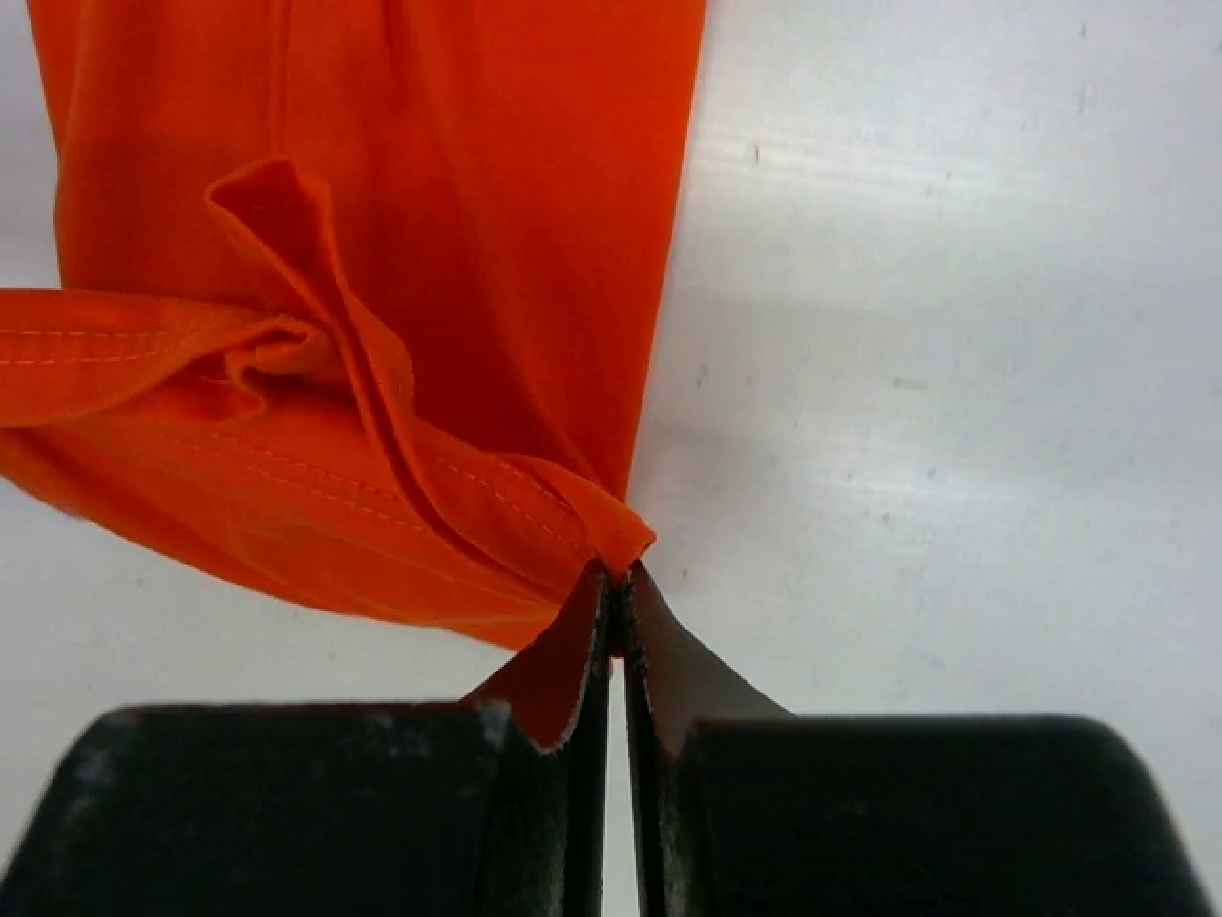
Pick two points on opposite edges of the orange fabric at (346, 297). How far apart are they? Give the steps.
Real size ≈ 18.4 cm
Opposite edges: (62, 269), (652, 327)
Size in pixels = √((652 − 62)² + (327 − 269)²) = 593 px
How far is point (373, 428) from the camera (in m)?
0.15
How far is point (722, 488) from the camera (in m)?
0.24
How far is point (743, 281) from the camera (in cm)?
22.4
